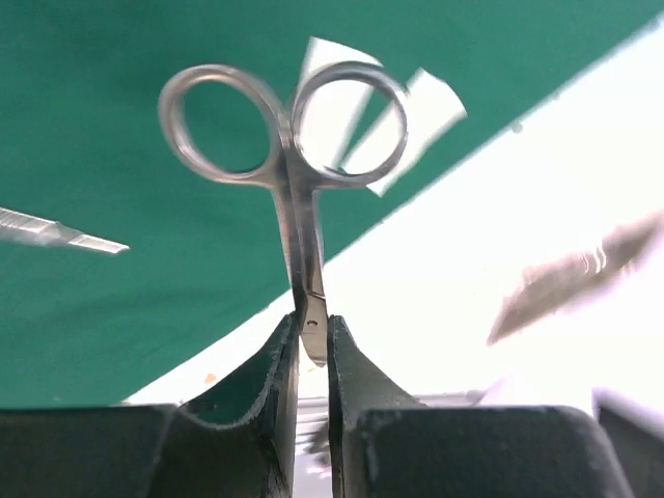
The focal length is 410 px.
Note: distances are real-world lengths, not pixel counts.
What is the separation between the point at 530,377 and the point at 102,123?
0.751m

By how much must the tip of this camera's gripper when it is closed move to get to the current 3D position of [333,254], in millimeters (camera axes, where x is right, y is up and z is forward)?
(5, 23, 136)

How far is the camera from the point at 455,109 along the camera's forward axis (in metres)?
0.239

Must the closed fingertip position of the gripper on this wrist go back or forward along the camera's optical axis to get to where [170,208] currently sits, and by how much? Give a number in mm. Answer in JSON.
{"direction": "forward", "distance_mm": 55}

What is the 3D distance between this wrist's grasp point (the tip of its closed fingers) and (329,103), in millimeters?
111

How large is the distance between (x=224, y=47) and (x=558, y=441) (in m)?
0.177

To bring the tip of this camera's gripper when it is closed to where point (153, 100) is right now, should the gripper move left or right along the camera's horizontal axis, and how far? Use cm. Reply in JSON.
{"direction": "left", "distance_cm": 6.9}

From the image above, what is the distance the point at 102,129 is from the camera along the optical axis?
0.165 m

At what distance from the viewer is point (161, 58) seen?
0.515 ft

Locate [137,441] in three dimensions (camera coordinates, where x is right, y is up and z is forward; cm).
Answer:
(-1.6, -1.5, 3.2)

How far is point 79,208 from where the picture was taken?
18.3 centimetres

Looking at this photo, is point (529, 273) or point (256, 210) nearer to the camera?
point (256, 210)

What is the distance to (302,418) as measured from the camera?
18.35 inches

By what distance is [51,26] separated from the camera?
0.449ft

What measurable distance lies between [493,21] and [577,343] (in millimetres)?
622

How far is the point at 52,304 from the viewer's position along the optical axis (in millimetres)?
212

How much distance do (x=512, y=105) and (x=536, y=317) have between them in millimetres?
324

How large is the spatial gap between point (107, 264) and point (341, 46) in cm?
16.0

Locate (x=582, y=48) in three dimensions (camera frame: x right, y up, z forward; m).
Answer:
(0.153, 0.128, 0.250)

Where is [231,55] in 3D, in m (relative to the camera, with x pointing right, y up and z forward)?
(-0.044, 0.082, 0.167)

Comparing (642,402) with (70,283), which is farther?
(642,402)

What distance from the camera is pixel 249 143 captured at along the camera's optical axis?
0.198 metres

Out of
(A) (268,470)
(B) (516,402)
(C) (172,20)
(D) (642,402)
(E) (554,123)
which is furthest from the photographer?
(B) (516,402)

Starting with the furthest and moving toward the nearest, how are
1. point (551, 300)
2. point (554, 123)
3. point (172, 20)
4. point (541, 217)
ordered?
point (551, 300), point (541, 217), point (554, 123), point (172, 20)

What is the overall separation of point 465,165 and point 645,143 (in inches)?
8.68

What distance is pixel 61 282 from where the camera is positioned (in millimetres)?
205

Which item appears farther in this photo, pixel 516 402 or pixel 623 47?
pixel 516 402
